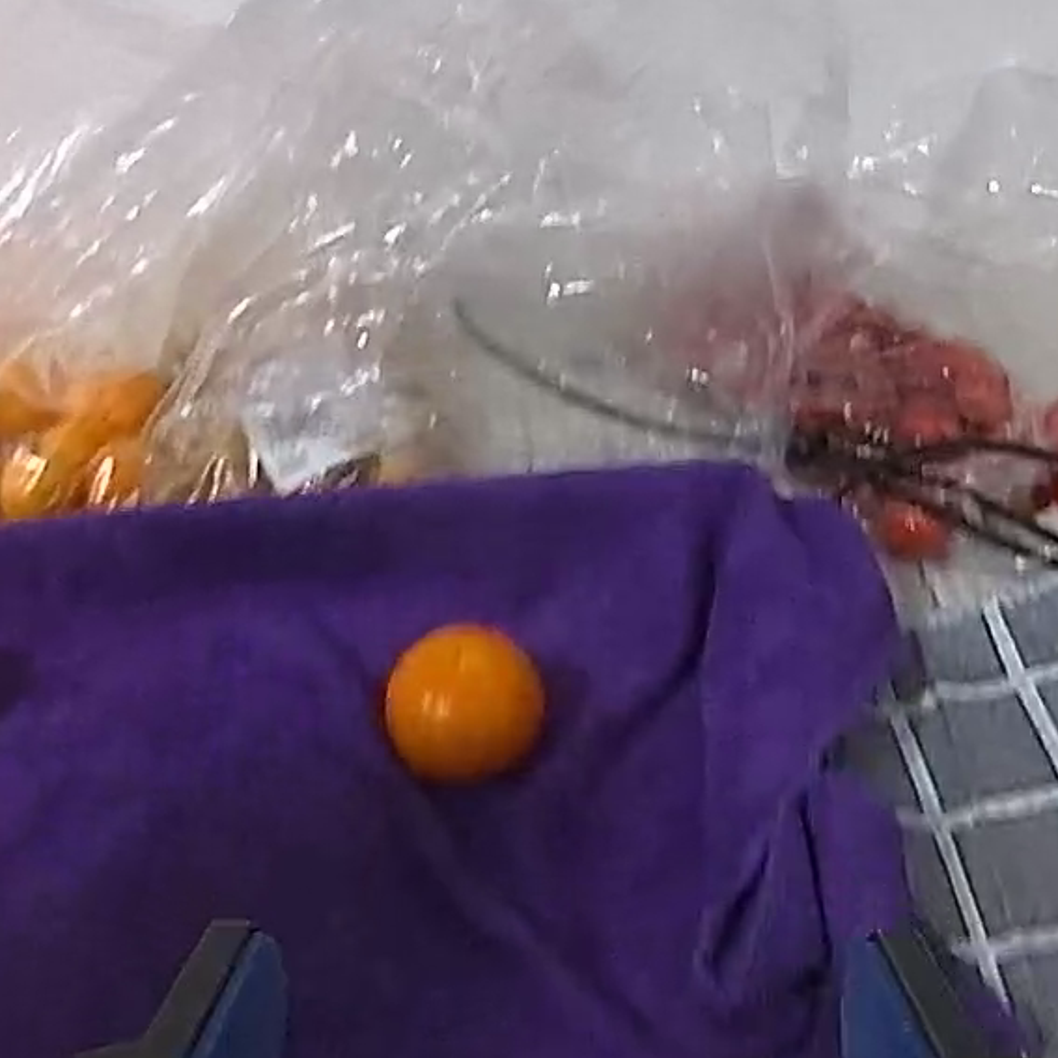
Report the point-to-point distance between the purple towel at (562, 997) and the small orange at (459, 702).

Roughly 3.1 inches in a straight line.

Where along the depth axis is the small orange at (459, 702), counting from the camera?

11.2 inches or so.

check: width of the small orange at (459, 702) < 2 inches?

yep

